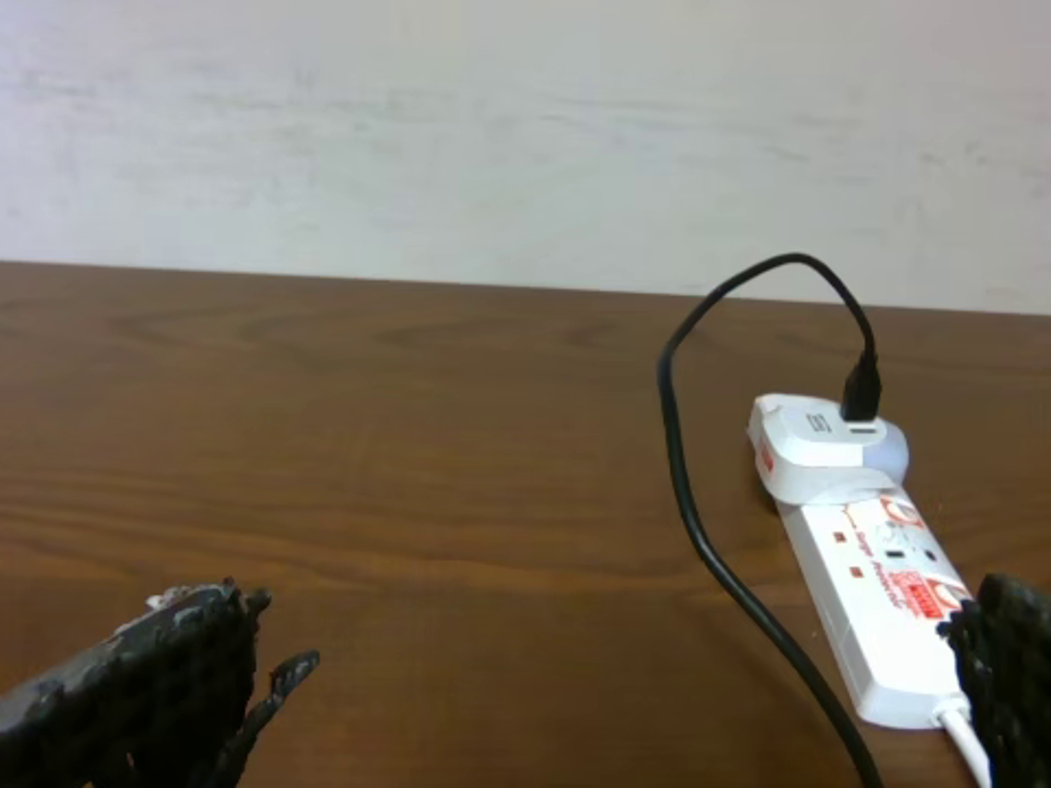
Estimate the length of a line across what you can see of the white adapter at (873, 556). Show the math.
Real span ≈ 15.9 cm
Opposite edges: (807, 396), (942, 724)
Span in pixels = sqrt((942 - 807)^2 + (724 - 396)^2) = 355 px
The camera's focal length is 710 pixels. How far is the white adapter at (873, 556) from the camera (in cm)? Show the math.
Distance = focal length * real span / span in pixels = 710 * 15.9 / 355 = 31.8 cm
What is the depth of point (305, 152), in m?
0.564
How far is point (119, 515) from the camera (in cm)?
35.2
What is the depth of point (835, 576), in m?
0.313
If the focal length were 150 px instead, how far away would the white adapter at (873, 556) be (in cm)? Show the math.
Distance = focal length * real span / span in pixels = 150 * 15.9 / 355 = 6.7 cm
